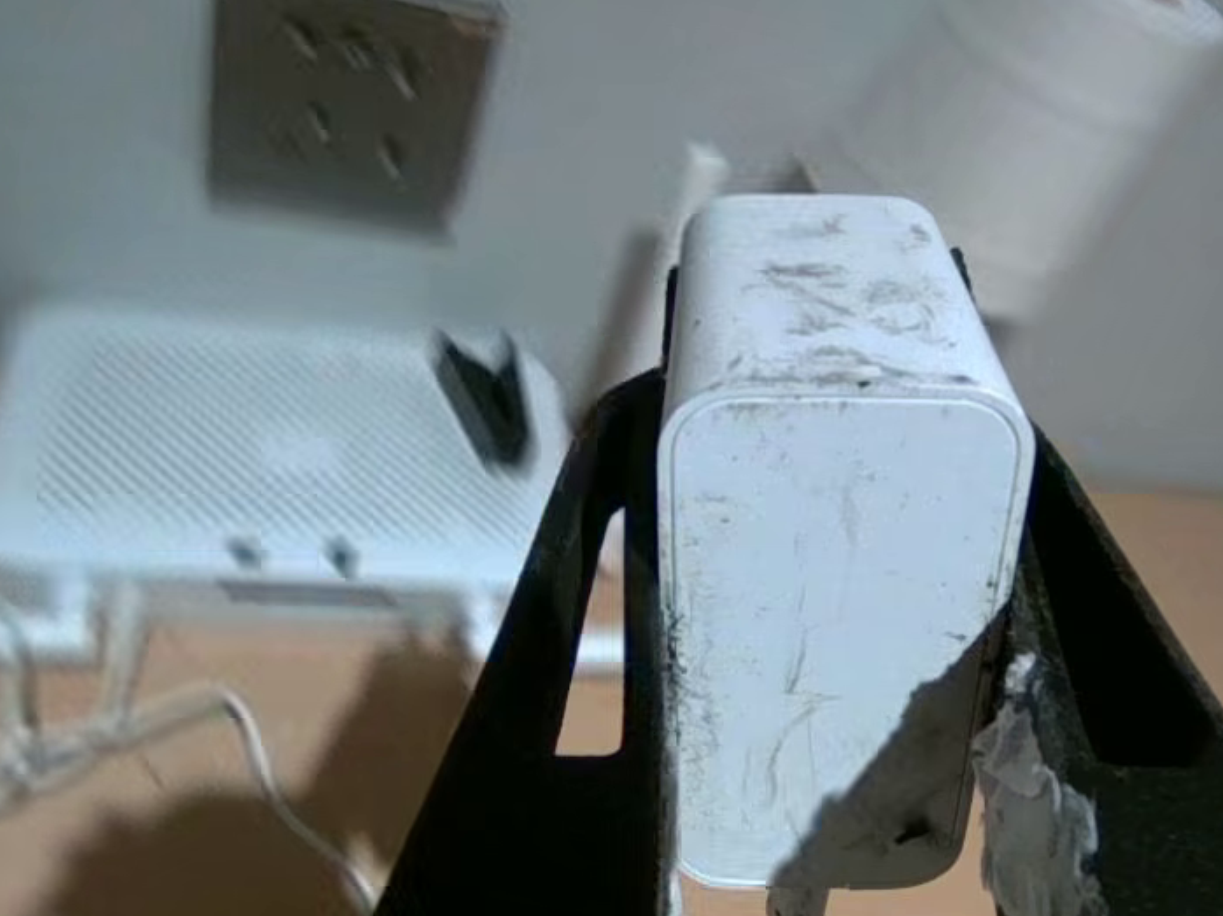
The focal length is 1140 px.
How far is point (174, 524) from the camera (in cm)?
39.9
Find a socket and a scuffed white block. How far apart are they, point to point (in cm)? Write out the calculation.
Socket: at (351, 86), depth ≈ 36.8 cm
Scuffed white block: at (841, 521), depth ≈ 9.4 cm
Offset in the image plane ≈ 18.1 cm
Depth offset = 36.8 − 9.4 = 27.4 cm
Straight-line distance = √(offset in the image plane² + depth offset²) = √(18.1² + 27.4²) = 32.8 cm
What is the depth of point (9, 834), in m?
0.354
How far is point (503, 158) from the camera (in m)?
0.410
